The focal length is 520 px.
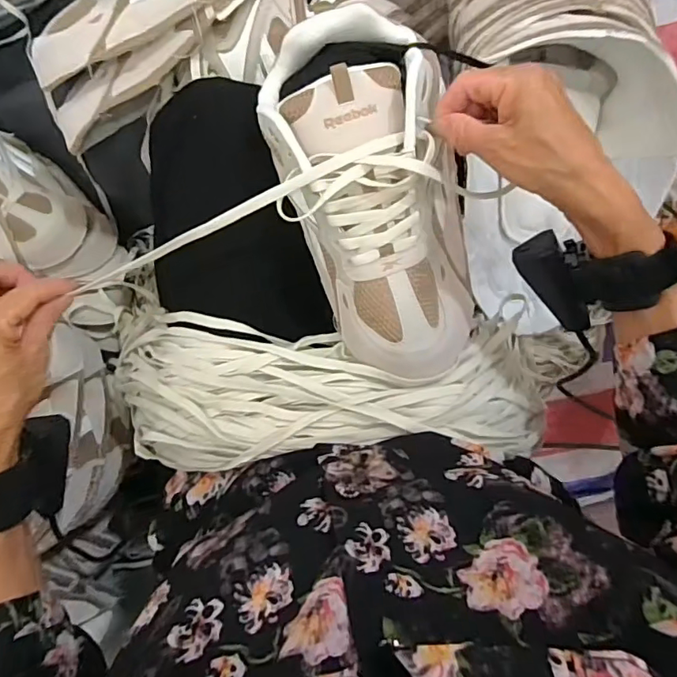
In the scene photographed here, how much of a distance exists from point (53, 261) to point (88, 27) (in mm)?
256

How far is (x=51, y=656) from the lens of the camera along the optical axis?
336 millimetres

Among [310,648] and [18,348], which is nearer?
[310,648]

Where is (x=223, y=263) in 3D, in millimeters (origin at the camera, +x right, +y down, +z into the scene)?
(-110, -72, 485)

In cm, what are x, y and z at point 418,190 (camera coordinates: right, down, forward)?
(5.7, -10.7, 37.0)

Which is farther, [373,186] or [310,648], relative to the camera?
[373,186]

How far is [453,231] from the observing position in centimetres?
41.6

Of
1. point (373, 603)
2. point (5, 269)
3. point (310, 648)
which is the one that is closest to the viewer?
point (310, 648)

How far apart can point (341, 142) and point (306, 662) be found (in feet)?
0.984

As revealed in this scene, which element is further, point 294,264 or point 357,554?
point 294,264

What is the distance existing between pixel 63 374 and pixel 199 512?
0.741ft

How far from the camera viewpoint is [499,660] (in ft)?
0.561

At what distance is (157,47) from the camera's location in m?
0.425

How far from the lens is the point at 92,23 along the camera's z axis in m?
0.410

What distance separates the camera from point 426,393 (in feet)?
1.282

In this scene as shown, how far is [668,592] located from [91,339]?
0.580 m

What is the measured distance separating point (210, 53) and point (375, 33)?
162 mm

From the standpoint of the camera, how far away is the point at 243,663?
235 mm

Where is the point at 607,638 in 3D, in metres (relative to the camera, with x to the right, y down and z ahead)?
(0.108, 0.121, 0.223)

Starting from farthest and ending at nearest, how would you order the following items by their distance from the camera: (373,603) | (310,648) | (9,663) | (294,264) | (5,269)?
(294,264), (5,269), (9,663), (373,603), (310,648)

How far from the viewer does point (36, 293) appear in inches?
13.61

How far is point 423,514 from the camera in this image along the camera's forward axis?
0.291 metres

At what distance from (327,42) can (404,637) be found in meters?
0.371
